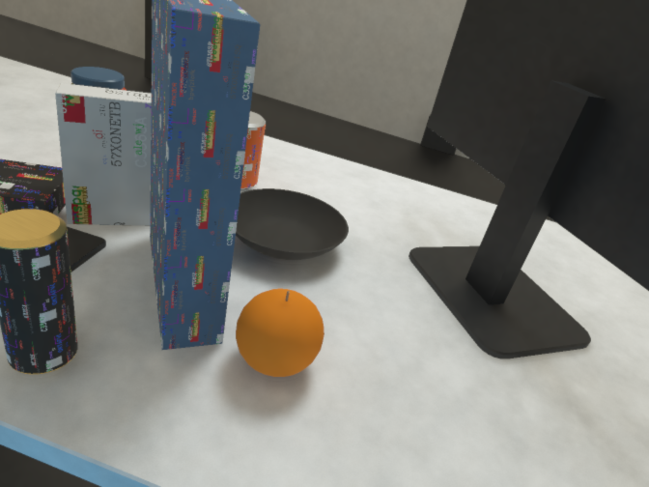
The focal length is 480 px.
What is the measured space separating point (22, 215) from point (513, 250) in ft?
1.637

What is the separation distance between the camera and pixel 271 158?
90.1 centimetres

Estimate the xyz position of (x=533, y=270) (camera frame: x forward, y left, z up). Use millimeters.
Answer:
(734, -325, -41)

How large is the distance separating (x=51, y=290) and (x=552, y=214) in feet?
1.670

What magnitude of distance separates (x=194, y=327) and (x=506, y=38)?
1.706 ft

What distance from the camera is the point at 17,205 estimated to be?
22.14 inches

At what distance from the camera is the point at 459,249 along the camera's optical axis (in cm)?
72.0

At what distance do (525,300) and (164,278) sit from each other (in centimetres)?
46.7

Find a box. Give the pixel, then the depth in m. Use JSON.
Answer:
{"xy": [197, 159], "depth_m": 0.361}

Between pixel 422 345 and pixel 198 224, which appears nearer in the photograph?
pixel 198 224

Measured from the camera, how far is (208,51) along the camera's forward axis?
0.322 meters

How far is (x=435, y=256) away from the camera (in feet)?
2.258

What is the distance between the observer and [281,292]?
443 millimetres

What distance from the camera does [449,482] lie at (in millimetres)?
393

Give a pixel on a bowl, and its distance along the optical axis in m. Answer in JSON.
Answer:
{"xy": [289, 224], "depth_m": 0.695}

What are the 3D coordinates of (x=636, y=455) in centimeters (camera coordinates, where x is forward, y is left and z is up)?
(45.7, -30.3, -20.5)

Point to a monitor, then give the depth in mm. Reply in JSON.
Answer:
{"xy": [609, 161], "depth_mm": 479}

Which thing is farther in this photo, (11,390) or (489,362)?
(489,362)

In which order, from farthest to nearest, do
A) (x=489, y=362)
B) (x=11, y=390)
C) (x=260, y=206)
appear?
(x=260, y=206) → (x=489, y=362) → (x=11, y=390)

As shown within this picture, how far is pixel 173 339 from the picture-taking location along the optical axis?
0.451 meters
